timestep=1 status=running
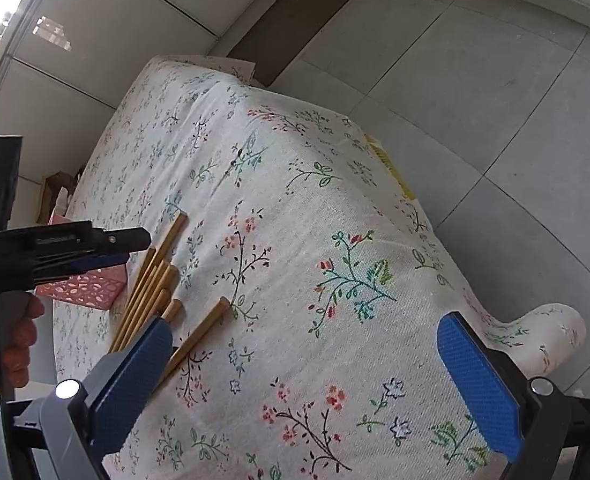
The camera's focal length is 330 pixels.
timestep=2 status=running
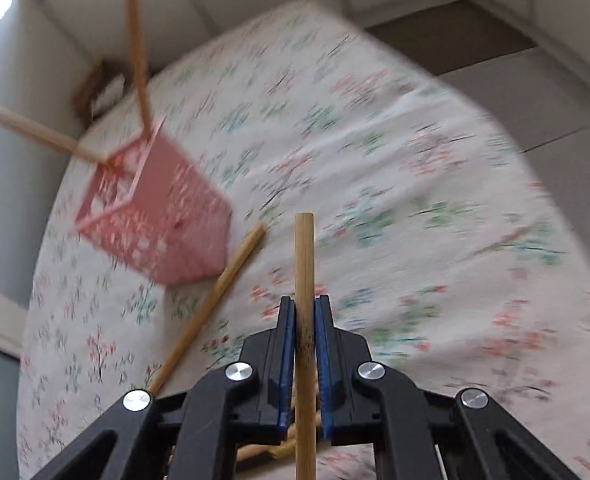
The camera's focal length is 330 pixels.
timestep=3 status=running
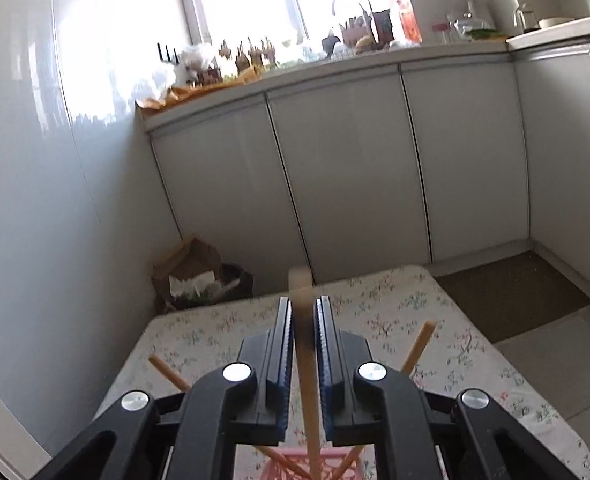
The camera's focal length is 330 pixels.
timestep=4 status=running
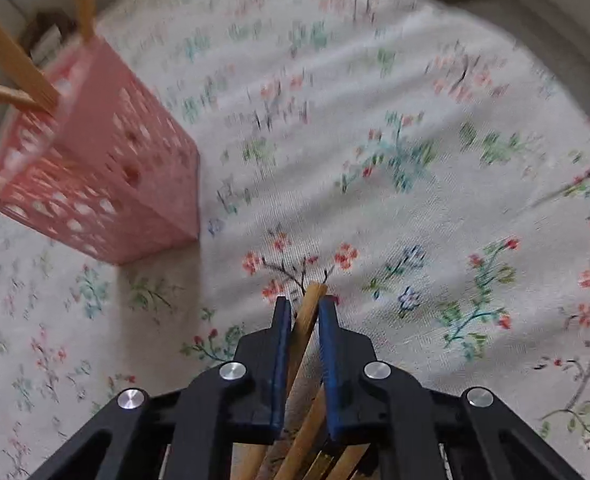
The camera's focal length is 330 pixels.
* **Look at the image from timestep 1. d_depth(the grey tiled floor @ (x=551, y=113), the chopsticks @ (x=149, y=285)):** 79 mm
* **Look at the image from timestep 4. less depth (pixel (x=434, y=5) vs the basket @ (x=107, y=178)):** The basket @ (x=107, y=178)
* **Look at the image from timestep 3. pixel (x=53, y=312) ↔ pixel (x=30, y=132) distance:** 360 mm
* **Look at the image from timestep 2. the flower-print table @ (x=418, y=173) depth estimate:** 215 mm
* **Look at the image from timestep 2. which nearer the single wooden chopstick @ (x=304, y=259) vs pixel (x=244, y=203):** The single wooden chopstick @ (x=304, y=259)
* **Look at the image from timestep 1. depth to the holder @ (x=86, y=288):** 317 mm
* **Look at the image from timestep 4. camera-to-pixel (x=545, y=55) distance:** 469 mm
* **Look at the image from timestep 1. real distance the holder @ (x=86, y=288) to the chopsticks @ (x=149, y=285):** 113 mm
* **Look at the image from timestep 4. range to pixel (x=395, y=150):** 152 mm
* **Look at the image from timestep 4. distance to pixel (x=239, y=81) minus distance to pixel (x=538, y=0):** -245 mm
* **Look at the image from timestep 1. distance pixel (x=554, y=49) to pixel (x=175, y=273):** 642 mm
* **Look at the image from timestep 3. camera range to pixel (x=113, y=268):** 714 mm
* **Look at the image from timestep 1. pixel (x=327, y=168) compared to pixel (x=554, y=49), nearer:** Pixel (x=327, y=168)
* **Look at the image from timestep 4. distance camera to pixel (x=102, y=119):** 110 mm
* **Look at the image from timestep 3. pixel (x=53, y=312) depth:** 496 mm
